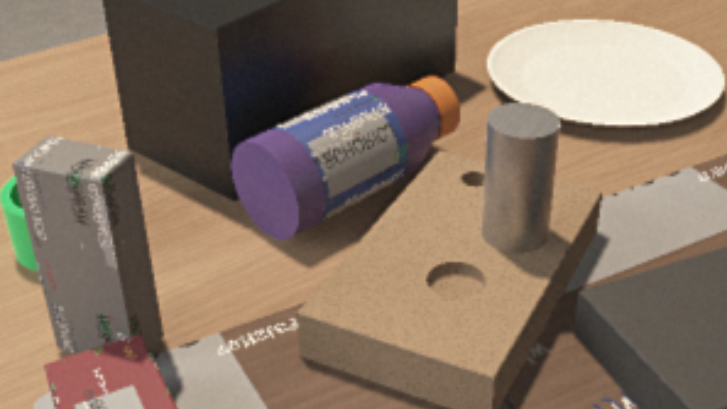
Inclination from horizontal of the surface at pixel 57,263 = 90°
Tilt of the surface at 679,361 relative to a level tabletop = 0°
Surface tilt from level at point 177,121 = 90°
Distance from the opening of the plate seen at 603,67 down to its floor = 0.7cm
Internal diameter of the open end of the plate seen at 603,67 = 12.6cm
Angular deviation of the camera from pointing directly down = 56°
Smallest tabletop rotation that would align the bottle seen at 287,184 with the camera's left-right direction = 43°
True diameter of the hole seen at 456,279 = 2.3cm
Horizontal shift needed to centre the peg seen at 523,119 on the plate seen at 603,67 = 19.0cm
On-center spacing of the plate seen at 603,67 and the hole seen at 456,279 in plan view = 22.8cm
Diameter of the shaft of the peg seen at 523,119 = 2.8cm
